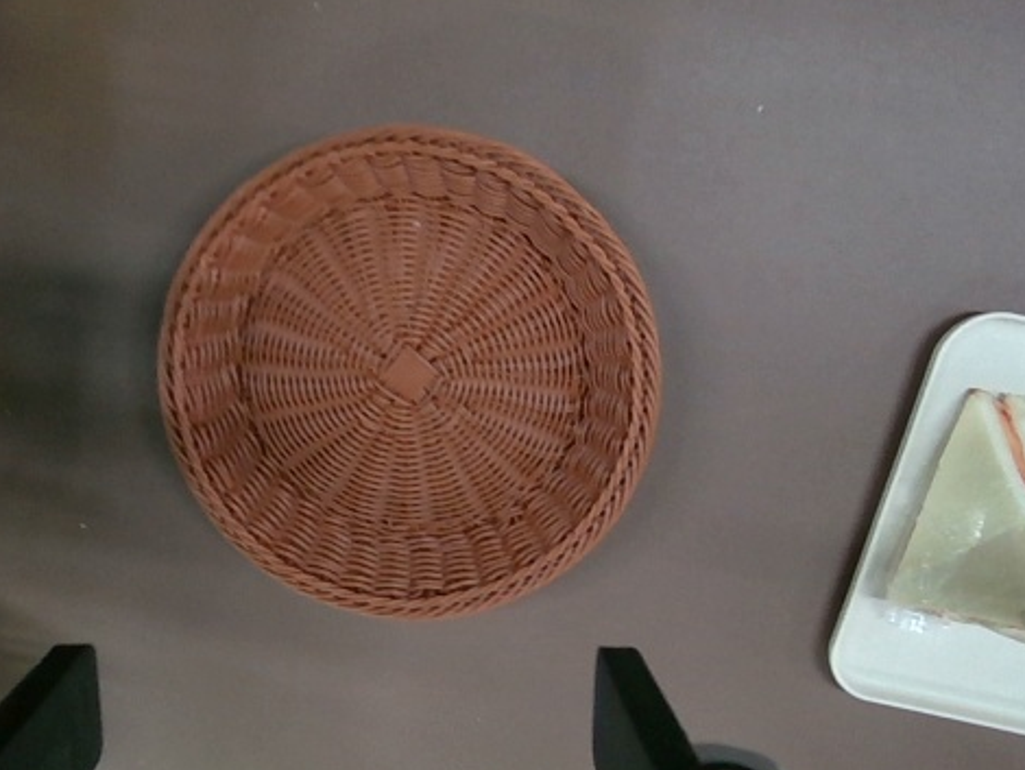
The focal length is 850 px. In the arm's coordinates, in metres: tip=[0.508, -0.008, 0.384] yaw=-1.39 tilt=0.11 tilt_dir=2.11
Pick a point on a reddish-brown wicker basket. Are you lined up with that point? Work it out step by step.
Reddish-brown wicker basket: at (411, 371)
Where the gripper would land: (455, 351)
Error right in the image ≈ -0.029 m
Error up in the image ≈ -0.013 m
Image right, in the arm's axes = (cos(yaw), sin(yaw)) = (cos(-1.39), sin(-1.39)) = (0.180, -0.984)
Image up, in the arm's axes = (-sin(yaw), cos(yaw)) = (0.984, 0.180)
Move = error right × image right + error up × image up = -0.029 × (0.180, -0.984) + (-0.013) × (0.984, 0.180) = (-0.018, 0.026) m
Target = tip + move = (0.508, -0.008) + (-0.018, 0.026) = (0.490, 0.018) m
Distance to move = √((-0.018)² + 0.026²) = 0.032 m
Lined up (within 0.02 m)? 0.032 ≥ 0.02, so no
